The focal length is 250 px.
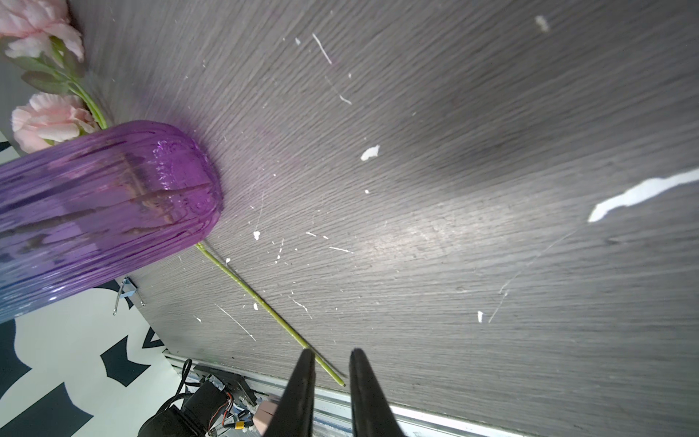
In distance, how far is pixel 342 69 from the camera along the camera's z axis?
12.9 cm

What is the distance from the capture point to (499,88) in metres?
0.101

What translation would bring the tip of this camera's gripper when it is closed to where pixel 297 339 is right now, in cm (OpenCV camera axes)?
(-4.1, 7.1, 17.3)

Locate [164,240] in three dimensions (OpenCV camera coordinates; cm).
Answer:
(-13.9, 1.5, 19.7)

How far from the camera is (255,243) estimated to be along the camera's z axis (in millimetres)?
235

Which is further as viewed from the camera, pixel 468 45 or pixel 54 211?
pixel 54 211

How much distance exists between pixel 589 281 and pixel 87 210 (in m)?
0.293

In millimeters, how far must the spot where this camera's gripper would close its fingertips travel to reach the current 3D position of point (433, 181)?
95

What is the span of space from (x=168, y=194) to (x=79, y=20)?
186mm

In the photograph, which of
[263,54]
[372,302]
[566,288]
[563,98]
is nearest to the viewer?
[563,98]

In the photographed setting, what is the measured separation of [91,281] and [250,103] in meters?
0.159

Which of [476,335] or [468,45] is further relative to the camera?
[476,335]

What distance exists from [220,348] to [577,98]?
0.501 m

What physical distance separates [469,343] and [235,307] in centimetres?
27.1

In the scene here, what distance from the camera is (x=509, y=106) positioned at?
0.335 ft

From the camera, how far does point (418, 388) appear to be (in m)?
0.207

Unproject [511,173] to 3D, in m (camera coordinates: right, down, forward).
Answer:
(0.080, -0.021, 0.111)

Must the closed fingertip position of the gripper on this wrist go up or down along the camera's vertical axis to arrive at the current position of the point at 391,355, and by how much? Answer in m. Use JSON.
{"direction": "down", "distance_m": 0.056}

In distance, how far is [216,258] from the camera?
28.6 centimetres

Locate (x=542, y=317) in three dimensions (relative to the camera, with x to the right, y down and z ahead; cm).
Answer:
(11.2, 4.9, 13.2)

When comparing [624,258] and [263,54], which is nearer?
[624,258]

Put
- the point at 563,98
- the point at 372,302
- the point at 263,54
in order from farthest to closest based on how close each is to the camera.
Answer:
the point at 372,302 > the point at 263,54 > the point at 563,98

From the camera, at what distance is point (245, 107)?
0.171m

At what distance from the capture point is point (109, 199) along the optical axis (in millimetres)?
171

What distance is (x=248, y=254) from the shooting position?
249 millimetres

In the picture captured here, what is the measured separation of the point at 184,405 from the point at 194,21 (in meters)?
0.537

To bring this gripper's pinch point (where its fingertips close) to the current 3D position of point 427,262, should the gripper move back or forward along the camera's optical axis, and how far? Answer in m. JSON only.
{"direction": "forward", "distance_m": 0.058}
